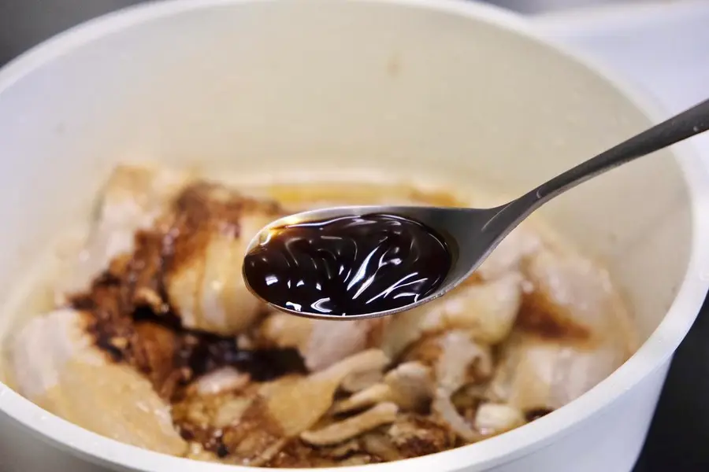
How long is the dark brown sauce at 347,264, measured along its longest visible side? 47 millimeters
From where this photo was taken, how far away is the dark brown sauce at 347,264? 261 millimeters
